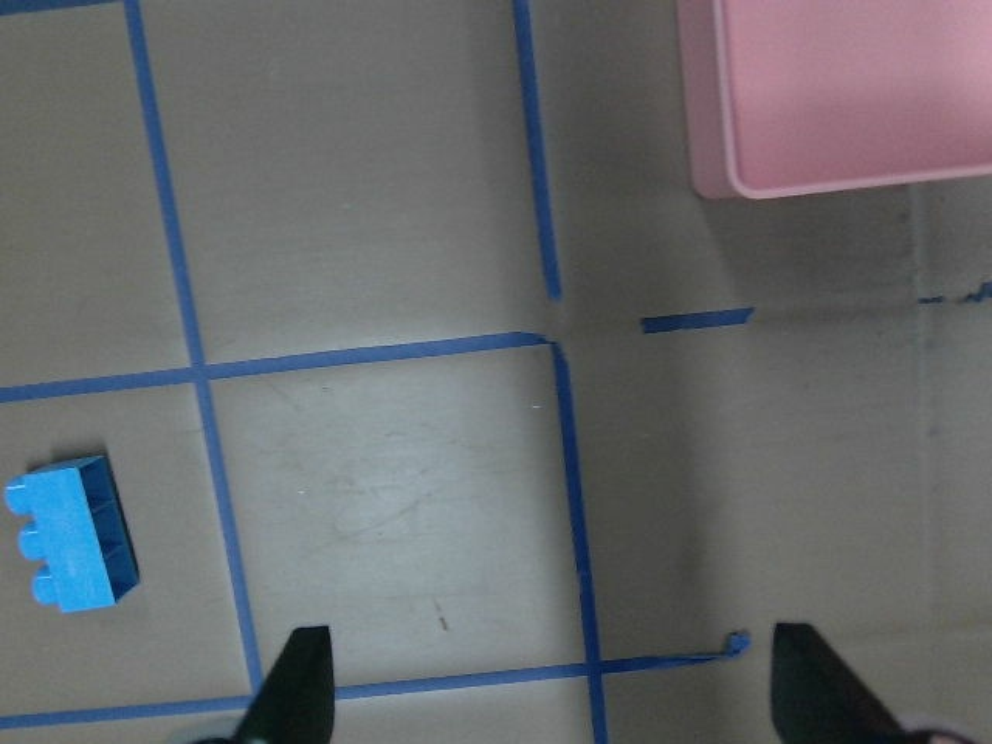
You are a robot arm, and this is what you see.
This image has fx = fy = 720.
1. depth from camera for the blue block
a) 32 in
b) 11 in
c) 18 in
c)
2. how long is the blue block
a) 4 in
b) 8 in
a)
